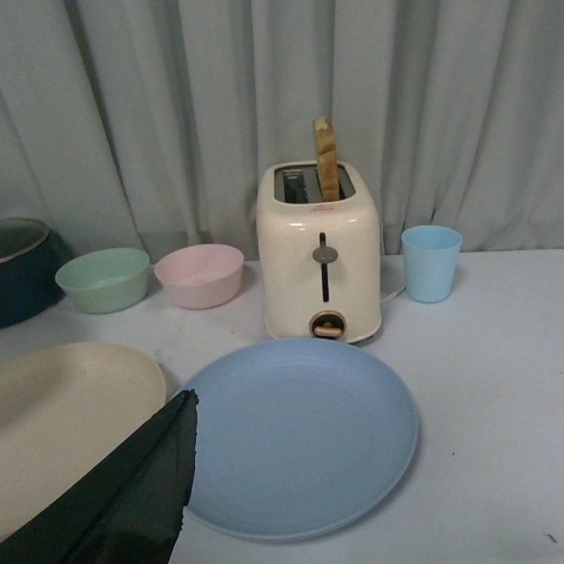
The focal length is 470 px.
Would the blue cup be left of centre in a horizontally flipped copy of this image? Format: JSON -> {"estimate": "yes"}
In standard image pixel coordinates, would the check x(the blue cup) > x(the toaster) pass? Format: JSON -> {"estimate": "yes"}
